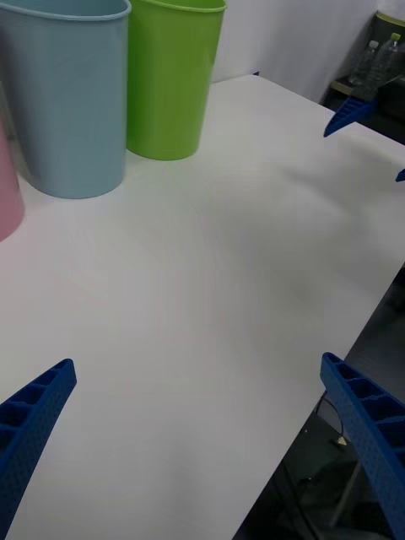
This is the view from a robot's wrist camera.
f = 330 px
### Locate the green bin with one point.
(174, 76)

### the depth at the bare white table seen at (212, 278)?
about 41.4 cm

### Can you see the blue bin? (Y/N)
Y

